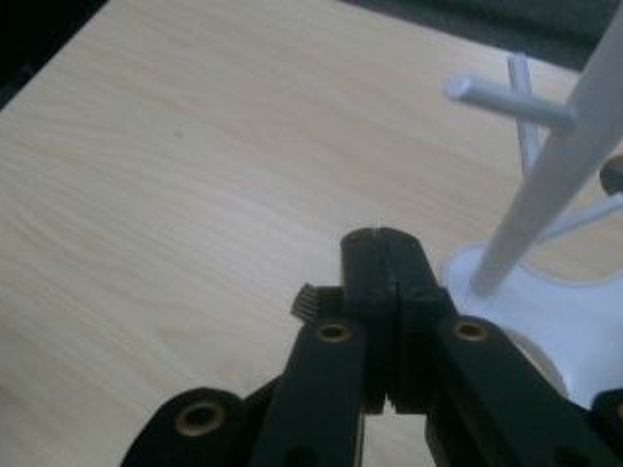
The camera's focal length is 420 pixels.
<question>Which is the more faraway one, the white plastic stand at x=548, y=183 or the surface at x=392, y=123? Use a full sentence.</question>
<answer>Between the surface at x=392, y=123 and the white plastic stand at x=548, y=183, the one that lies farther from the camera is the surface at x=392, y=123.</answer>
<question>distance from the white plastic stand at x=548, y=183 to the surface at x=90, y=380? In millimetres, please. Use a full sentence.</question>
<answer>Going straight from the white plastic stand at x=548, y=183 to the surface at x=90, y=380 covers 326 millimetres.</answer>
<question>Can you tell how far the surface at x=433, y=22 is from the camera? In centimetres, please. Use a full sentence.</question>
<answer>The camera is separated from the surface at x=433, y=22 by 127.6 centimetres.</answer>
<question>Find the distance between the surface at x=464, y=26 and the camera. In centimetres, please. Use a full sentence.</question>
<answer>The depth of the surface at x=464, y=26 is 124.7 centimetres.</answer>
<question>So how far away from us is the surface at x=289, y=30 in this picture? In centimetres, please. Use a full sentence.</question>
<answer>The surface at x=289, y=30 sits 42.1 centimetres from the camera.</answer>
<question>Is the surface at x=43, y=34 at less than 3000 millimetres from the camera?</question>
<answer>yes</answer>
